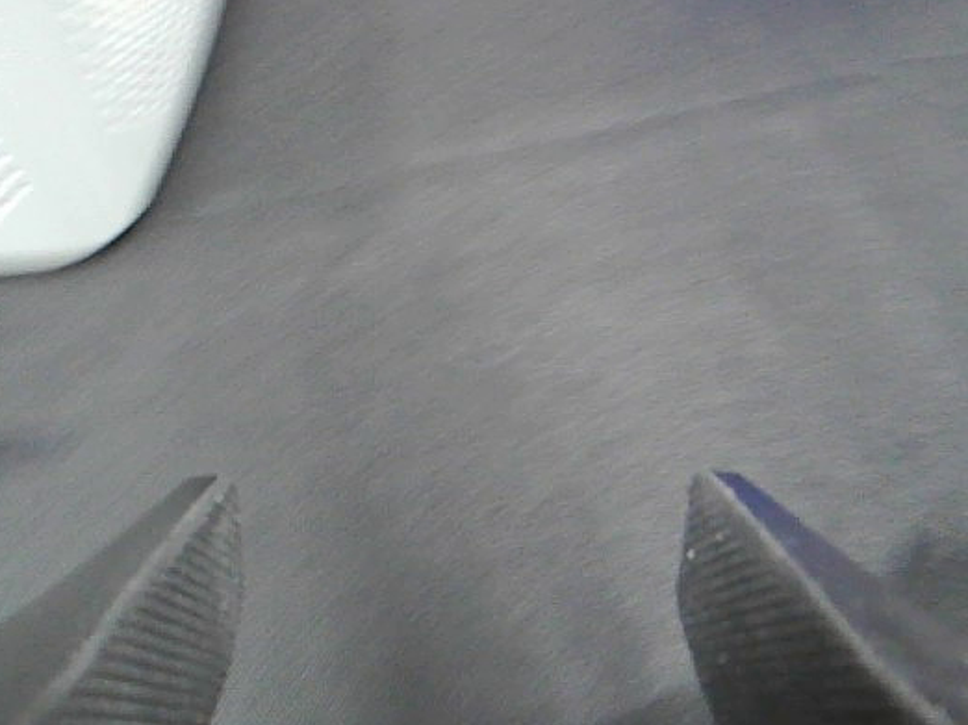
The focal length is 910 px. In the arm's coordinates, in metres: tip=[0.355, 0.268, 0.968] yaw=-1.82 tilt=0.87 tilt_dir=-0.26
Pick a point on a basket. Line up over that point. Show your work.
Basket: pixel (39, 80)
Going straight down, the gripper lands at: (436, 709)
Gap right in the image: about -0.148 m
Gap up in the image: about 0.199 m
Image right, in the arm's axes = (cos(yaw), sin(yaw)) = (cos(-1.82), sin(-1.82)) = (-0.247, -0.969)
Image up, in the arm's axes = (-sin(yaw), cos(yaw)) = (0.969, -0.247)
Move = gap right * image right + gap up * image up = -0.148 * (-0.247, -0.969) + 0.199 * (0.969, -0.247) = (0.229, 0.094) m
Target = tip + move = (0.355, 0.268) + (0.229, 0.094) = (0.584, 0.362) m
Distance to move = sqrt(0.229^2 + 0.094^2) = 0.248 m
Lined up to begin with (within 0.02 m)? 0.248 >= 0.02, so no
